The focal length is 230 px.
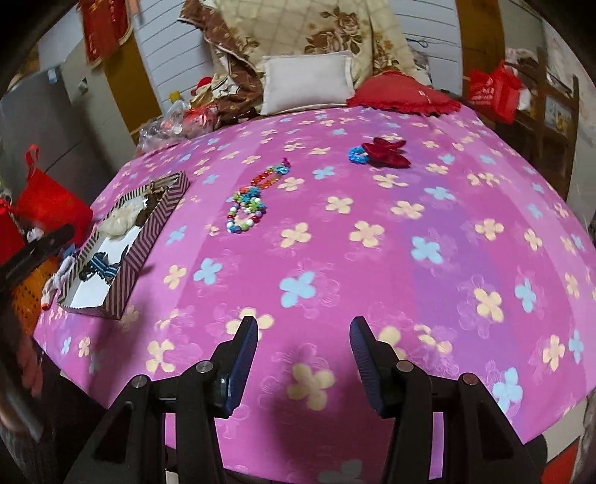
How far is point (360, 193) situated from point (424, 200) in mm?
92

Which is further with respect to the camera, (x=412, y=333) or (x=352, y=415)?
(x=412, y=333)

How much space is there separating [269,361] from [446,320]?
0.16m

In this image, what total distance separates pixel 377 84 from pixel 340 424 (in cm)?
96.1

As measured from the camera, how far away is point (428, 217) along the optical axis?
0.823 feet

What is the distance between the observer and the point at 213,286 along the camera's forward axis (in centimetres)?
24.4

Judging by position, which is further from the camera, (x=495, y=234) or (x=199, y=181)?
(x=199, y=181)

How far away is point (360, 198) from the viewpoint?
11.59 inches

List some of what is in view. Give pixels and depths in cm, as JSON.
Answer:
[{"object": "pink flowered cloth", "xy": [373, 261], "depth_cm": 22.7}, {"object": "striped box", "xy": [149, 238], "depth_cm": 31.2}]

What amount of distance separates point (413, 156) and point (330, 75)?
734 mm

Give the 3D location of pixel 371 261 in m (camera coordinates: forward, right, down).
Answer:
(0.226, 0.072, -0.003)

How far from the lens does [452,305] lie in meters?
0.18

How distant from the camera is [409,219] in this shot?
255 mm

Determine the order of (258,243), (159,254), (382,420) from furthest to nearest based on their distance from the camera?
(159,254) > (258,243) > (382,420)

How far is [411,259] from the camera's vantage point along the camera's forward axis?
21.9cm

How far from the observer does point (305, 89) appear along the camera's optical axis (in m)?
0.76

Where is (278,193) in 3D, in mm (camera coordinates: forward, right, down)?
(337, -34, -107)

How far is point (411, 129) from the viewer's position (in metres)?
0.45
